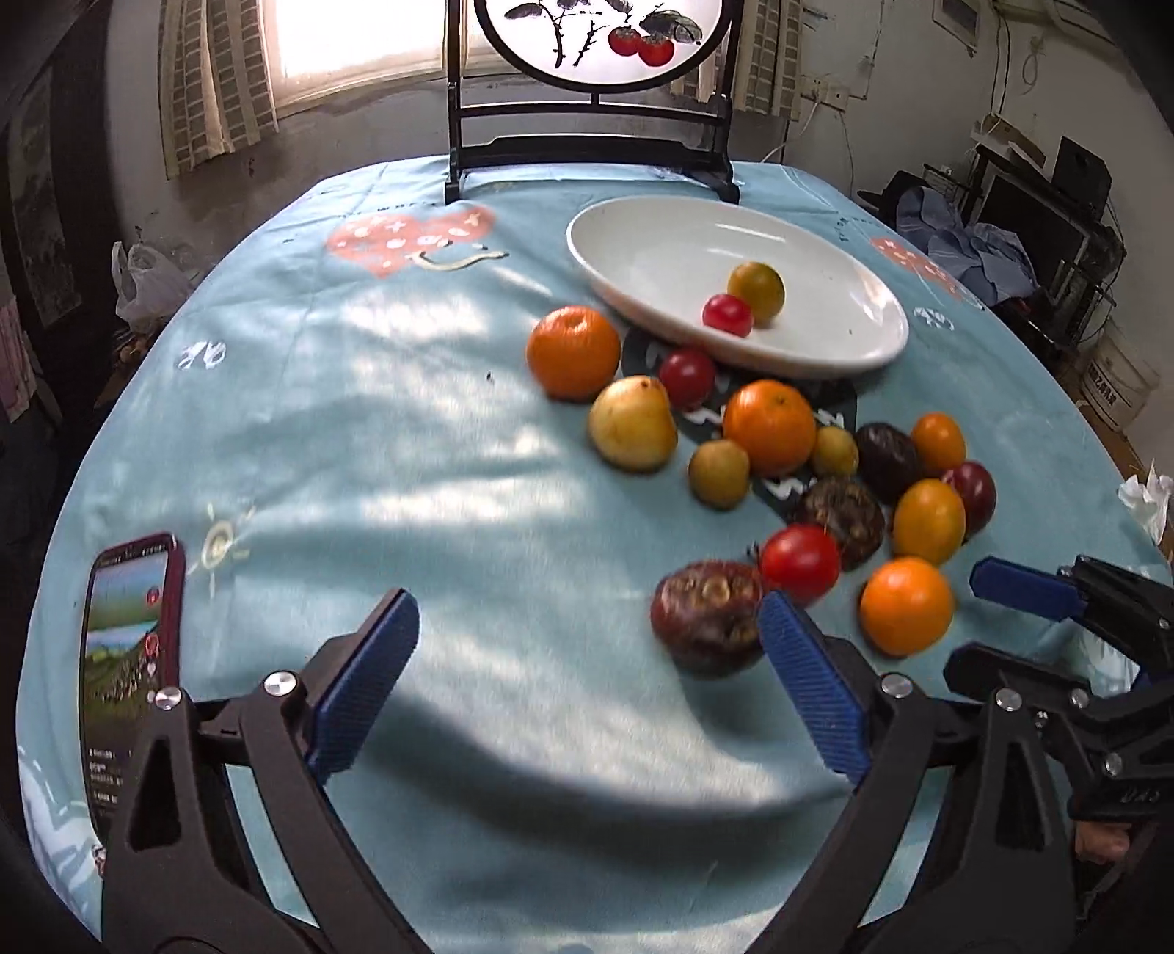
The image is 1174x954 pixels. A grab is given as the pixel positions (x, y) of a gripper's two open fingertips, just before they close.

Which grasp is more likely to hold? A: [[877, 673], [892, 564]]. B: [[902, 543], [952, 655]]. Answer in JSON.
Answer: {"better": "A", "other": "slips"}

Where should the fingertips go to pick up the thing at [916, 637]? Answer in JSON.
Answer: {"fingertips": [[872, 556], [922, 678]]}

